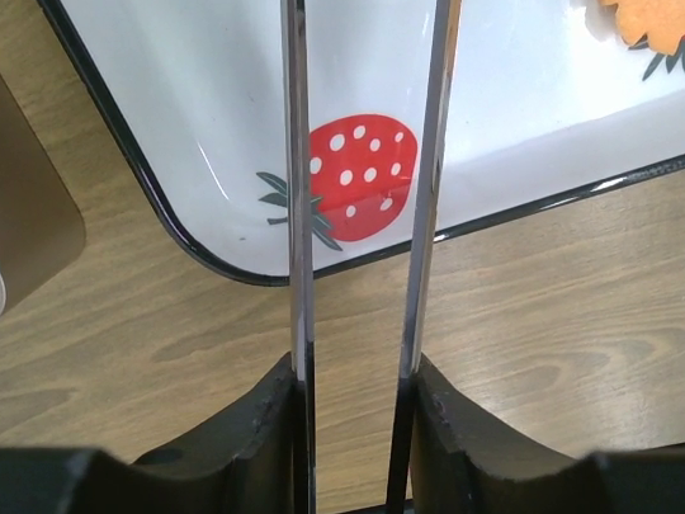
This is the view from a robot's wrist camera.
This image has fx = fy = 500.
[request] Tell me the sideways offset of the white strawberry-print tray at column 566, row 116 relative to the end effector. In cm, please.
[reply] 7.7 cm to the right
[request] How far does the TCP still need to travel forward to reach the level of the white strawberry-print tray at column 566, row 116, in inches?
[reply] around 3.3 in
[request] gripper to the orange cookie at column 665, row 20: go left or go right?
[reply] right
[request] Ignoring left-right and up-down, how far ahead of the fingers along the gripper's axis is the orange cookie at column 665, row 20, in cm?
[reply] around 8.2 cm
